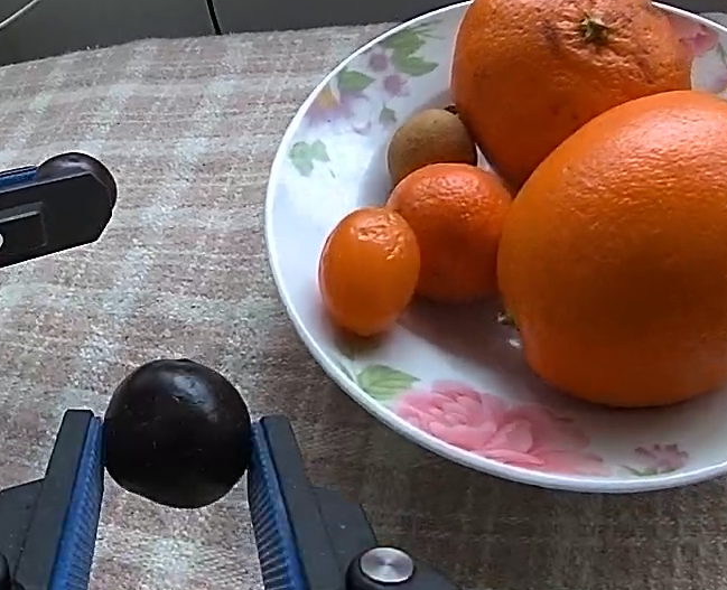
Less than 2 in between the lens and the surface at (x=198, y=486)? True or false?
False
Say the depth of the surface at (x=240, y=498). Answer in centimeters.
16.9 cm
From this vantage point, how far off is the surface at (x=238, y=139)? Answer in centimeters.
26.0 cm
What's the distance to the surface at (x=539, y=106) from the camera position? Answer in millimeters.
173 mm
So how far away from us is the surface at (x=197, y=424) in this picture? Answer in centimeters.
11.0 cm
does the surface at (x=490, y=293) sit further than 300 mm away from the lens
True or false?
False
